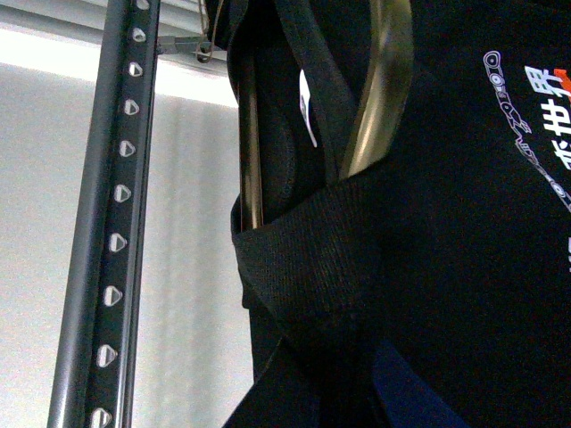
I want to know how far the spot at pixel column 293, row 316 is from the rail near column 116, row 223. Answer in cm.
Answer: 35.7 cm.
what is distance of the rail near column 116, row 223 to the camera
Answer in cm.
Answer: 37.7 cm.
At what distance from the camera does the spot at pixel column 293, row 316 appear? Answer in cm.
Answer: 6.9 cm.
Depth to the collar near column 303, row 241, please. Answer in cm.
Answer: 7.1 cm.
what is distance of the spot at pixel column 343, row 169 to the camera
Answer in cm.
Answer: 7.5 cm.
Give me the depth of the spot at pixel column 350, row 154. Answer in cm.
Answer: 7.5 cm.
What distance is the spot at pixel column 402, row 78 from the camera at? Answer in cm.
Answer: 7.6 cm.
